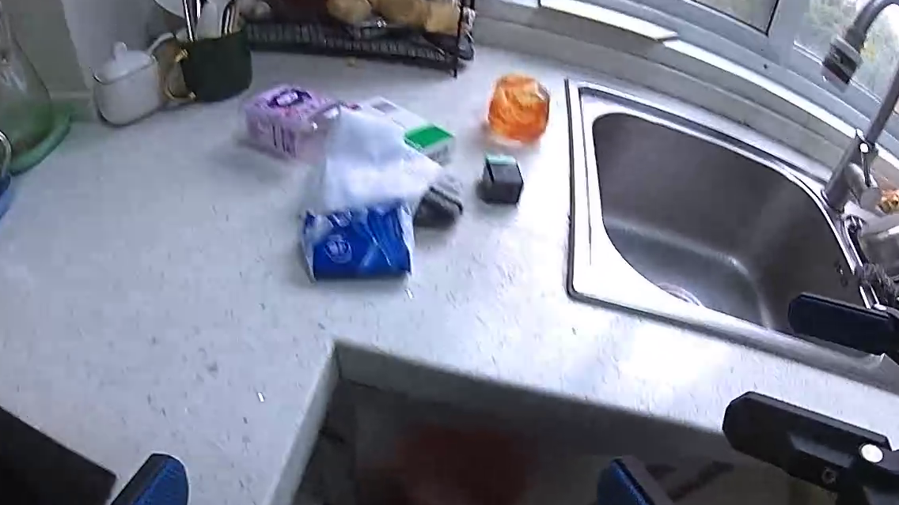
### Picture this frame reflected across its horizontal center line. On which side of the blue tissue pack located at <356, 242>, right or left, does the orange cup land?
right

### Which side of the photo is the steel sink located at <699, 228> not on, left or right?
left

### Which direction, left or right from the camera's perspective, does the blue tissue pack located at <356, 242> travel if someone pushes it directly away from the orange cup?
left

